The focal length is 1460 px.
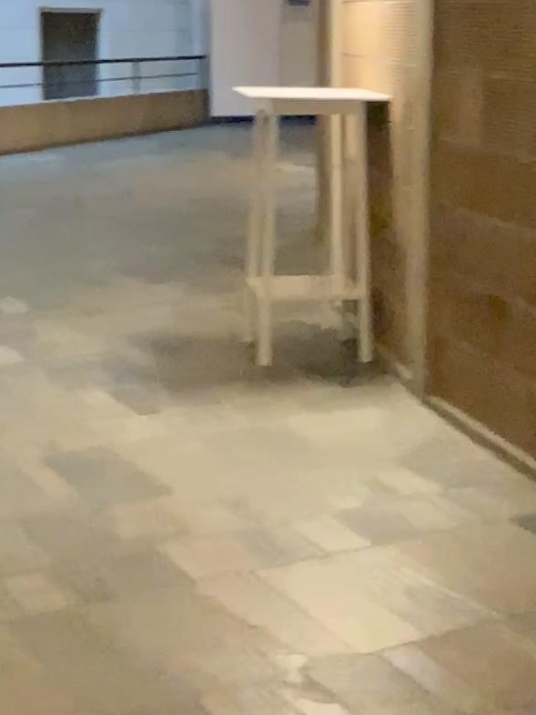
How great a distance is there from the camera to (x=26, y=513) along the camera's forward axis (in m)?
4.44

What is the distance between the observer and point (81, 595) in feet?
12.6

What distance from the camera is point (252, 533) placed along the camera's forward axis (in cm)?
427

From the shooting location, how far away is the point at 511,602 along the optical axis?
3.80 metres

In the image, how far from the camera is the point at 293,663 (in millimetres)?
3444

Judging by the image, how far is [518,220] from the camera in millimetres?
4756
